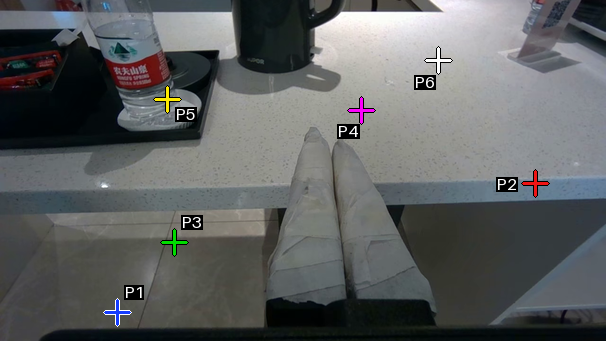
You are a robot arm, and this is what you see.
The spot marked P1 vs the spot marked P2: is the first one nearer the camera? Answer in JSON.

{"answer": false}

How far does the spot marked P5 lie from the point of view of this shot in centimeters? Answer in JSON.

{"answer_cm": 36.9}

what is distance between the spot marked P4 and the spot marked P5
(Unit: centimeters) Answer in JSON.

{"answer_cm": 25.5}

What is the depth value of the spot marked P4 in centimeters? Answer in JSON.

{"answer_cm": 43.1}

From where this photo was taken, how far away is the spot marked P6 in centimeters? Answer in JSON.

{"answer_cm": 55.0}

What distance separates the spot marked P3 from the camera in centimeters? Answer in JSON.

{"answer_cm": 131.4}

